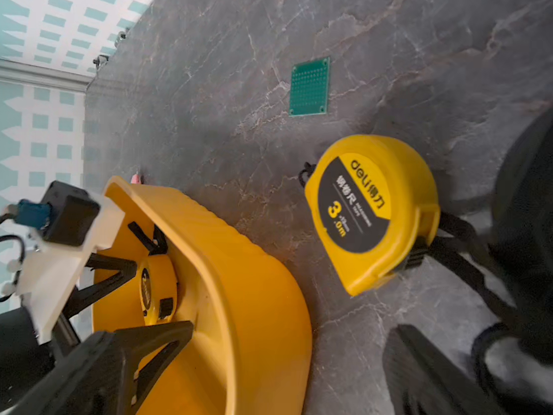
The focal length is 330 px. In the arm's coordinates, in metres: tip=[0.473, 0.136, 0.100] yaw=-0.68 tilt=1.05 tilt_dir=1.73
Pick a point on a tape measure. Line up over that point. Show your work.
Tape measure: pixel (369, 184)
Going straight down, the gripper lands at: (410, 310)
Error right in the image ≈ 0.002 m
Error up in the image ≈ 0.050 m
Image right, in the arm's axes = (cos(yaw), sin(yaw)) = (cos(-0.68), sin(-0.68)) = (0.778, -0.629)
Image up, in the arm's axes = (-sin(yaw), cos(yaw)) = (0.629, 0.778)
Move = error right * image right + error up * image up = 0.002 * (0.778, -0.629) + 0.050 * (0.629, 0.778) = (0.033, 0.038) m
Target = tip + move = (0.473, 0.136) + (0.033, 0.038) = (0.506, 0.174) m
Distance to move = sqrt(0.033^2 + 0.038^2) = 0.050 m
Lined up before moving (within 0.02 m)? 0.050 >= 0.02, so no
